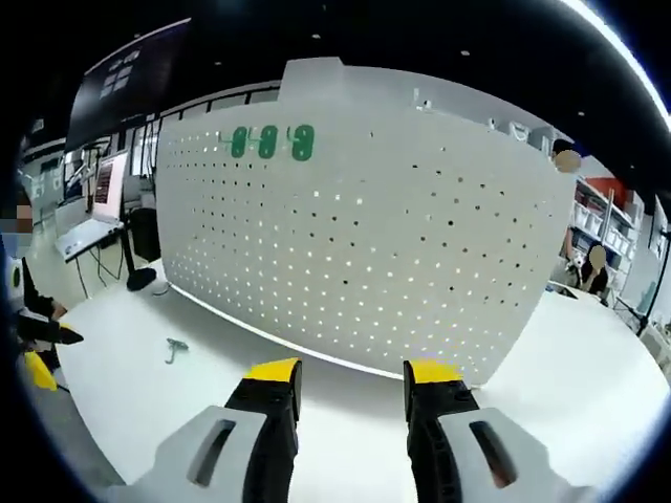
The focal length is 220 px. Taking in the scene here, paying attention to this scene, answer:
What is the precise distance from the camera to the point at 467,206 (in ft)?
0.693

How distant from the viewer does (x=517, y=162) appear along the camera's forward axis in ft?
0.579

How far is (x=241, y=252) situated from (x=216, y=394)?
0.711 feet

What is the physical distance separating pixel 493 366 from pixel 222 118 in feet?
1.850

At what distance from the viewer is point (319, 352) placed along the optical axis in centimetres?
33.6

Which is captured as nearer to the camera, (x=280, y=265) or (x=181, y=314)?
(x=280, y=265)

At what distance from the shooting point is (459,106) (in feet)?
6.649

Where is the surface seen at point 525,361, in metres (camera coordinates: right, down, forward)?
(0.411, 0.240, 0.347)

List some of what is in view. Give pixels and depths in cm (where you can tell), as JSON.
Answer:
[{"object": "tabletop", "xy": [587, 387]}, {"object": "dark overhead screen", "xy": [130, 79]}, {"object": "monitor", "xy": [105, 190]}, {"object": "pegboard", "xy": [389, 231], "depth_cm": 24.3}]

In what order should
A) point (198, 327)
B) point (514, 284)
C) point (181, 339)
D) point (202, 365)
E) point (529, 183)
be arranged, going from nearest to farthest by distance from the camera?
point (529, 183)
point (514, 284)
point (202, 365)
point (181, 339)
point (198, 327)

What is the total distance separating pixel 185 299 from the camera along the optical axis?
1.274ft

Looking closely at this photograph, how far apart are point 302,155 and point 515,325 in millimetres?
360

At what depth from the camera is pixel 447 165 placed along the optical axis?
202mm

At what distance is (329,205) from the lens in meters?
0.250

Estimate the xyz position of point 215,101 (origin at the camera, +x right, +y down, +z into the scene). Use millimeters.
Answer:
(-2666, -3143, 3024)

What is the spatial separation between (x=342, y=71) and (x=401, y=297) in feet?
10.076

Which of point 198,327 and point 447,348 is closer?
point 447,348

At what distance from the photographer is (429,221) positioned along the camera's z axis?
0.228 metres
